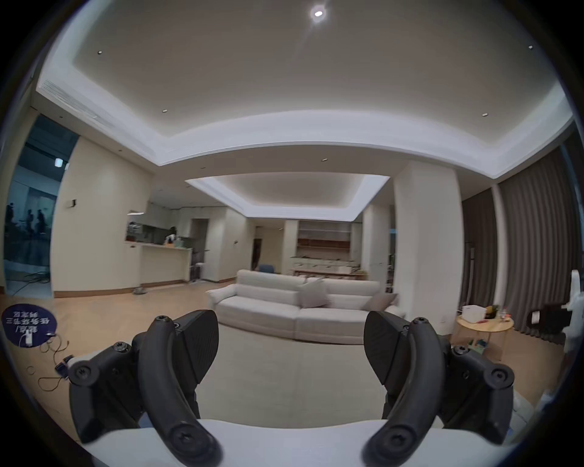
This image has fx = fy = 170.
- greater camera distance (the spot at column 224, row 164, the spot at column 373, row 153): The spot at column 224, row 164
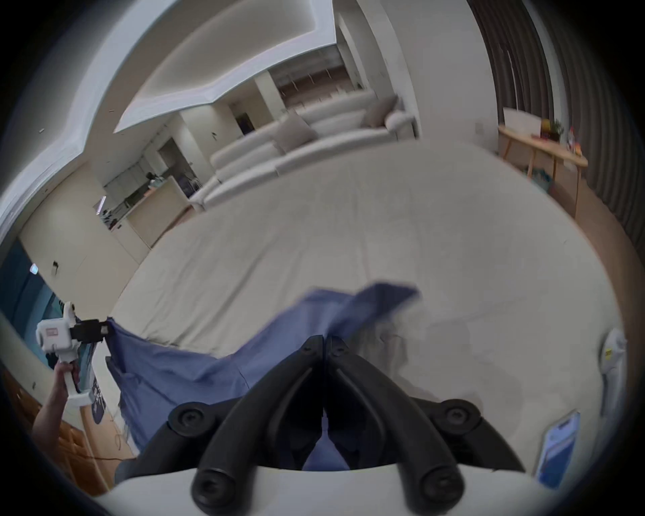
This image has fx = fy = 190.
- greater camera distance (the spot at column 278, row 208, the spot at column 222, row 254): The spot at column 278, row 208
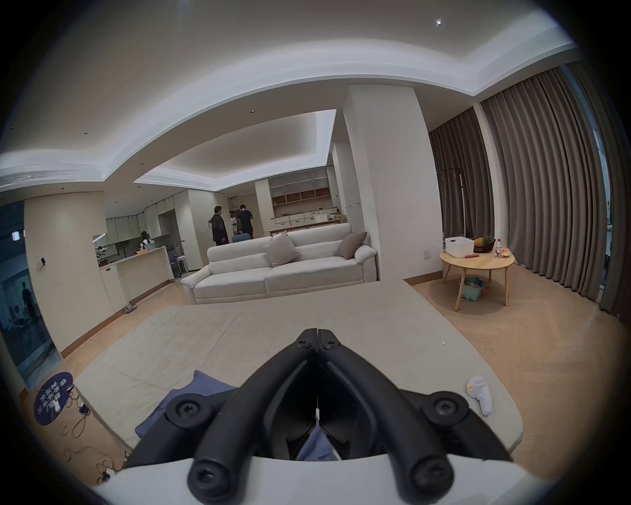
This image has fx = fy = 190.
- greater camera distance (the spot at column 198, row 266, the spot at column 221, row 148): The spot at column 198, row 266
